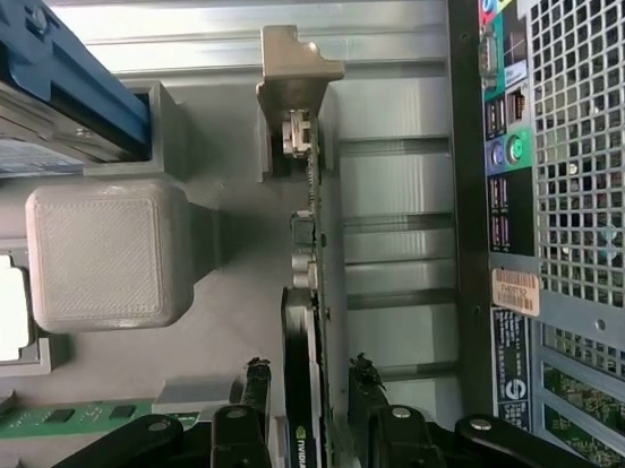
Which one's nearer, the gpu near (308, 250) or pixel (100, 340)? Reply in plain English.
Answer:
Checking the gpu near (308, 250) against pixel (100, 340), the one with less depth is the gpu near (308, 250).
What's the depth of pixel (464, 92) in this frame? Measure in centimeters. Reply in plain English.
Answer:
Pixel (464, 92) is at a depth of 21.7 centimeters.
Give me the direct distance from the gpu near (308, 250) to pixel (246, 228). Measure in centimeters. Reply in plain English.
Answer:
As the crow flies, the gpu near (308, 250) to pixel (246, 228) is 7.4 centimeters.
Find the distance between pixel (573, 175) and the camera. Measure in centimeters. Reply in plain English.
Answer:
The distance from the camera to pixel (573, 175) is 15.9 centimeters.
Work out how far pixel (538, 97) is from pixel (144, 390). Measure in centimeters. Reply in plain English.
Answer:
The distance separating pixel (538, 97) and pixel (144, 390) is roughly 22.1 centimeters.
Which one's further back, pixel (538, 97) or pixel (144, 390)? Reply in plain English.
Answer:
Ranking pixel (538, 97) and pixel (144, 390) by depth, the farther comes out as pixel (144, 390).
